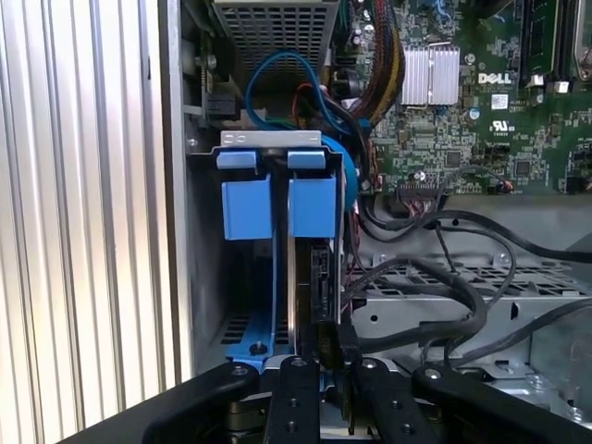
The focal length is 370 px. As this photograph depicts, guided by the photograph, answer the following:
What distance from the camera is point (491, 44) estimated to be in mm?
283

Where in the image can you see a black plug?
(328, 336)

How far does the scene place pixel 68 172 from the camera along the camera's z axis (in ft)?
1.034

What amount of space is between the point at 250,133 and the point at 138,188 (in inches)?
7.74

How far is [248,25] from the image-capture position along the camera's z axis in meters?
0.166

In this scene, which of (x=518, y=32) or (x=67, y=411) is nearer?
(x=518, y=32)

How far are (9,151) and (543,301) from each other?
0.425 metres

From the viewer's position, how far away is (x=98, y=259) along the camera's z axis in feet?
1.076

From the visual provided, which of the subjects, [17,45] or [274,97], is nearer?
[274,97]

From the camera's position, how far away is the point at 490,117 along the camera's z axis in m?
0.291

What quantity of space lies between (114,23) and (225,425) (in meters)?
0.327

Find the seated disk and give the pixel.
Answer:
(314, 211)

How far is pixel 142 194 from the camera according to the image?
12.56 inches

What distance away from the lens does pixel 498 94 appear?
288mm

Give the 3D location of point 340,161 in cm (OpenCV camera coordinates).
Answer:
(2.0, -2.9, 16.4)

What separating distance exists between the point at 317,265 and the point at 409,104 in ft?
0.596

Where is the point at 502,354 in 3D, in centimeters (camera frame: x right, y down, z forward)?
(13.1, 8.2, 23.1)

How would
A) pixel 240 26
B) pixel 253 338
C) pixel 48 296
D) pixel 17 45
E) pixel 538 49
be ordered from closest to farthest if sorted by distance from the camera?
pixel 240 26 < pixel 253 338 < pixel 538 49 < pixel 17 45 < pixel 48 296

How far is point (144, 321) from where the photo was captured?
336 millimetres
